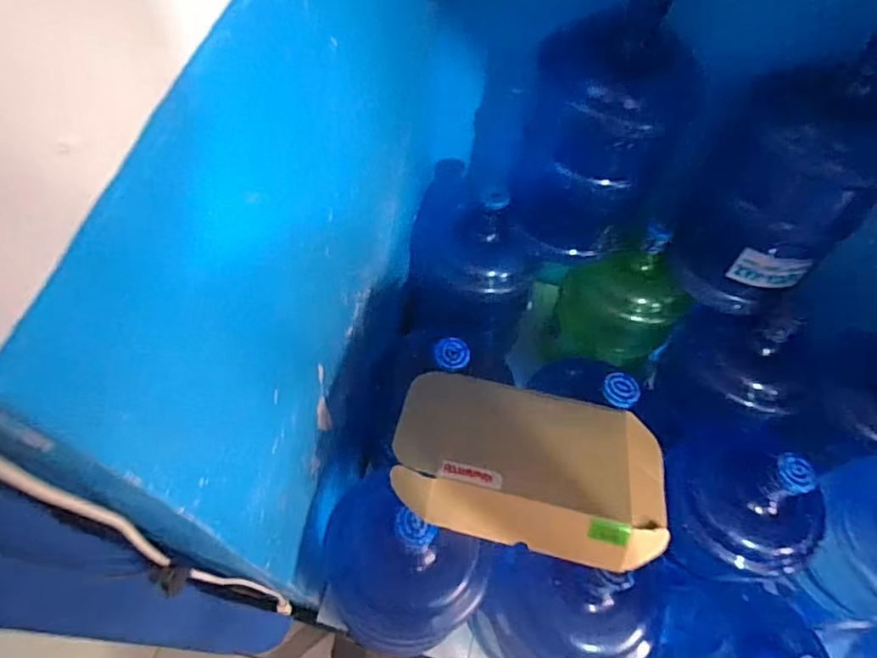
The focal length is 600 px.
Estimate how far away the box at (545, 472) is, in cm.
81.0
